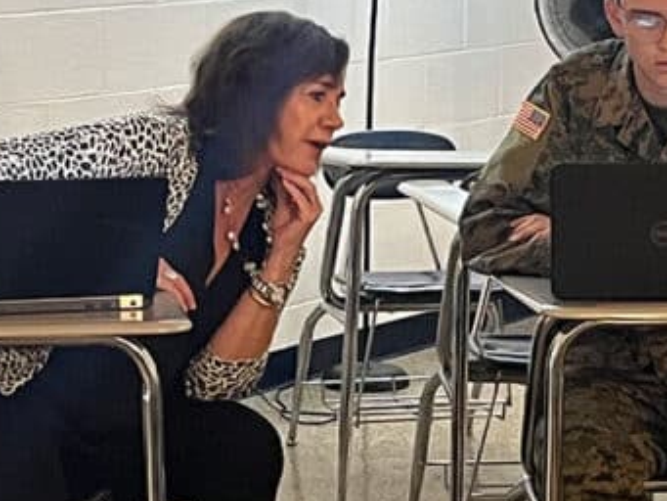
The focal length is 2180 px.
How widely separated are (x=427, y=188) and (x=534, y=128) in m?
0.51

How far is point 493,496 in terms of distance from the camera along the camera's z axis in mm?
4352

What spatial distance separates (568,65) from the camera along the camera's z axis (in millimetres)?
3396

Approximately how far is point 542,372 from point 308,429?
75.7 inches

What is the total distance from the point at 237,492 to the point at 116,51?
194 cm

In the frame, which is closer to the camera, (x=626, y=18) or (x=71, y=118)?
(x=626, y=18)

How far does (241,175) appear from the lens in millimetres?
3086

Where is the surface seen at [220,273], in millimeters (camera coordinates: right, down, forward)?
(-161, 32, 3102)

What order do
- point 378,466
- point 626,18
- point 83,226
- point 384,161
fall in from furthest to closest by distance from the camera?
point 378,466 > point 384,161 > point 626,18 > point 83,226

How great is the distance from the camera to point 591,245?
282cm

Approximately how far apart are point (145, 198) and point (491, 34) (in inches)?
131

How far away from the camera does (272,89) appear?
3.07 meters

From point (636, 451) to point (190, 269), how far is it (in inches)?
26.6

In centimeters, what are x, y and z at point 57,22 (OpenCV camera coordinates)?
(-59, -48, 464)

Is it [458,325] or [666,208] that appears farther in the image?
[458,325]

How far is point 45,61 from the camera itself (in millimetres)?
4622

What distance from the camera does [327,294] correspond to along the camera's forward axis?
4.55 meters

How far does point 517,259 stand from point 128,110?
1.91 metres

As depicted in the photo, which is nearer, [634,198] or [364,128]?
[634,198]

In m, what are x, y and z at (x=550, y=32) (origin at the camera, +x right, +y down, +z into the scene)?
(0.54, -0.54, 5.36)

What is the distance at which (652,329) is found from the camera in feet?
10.5

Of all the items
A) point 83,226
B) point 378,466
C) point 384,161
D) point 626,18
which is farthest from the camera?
point 378,466

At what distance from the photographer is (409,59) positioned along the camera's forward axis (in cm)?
564
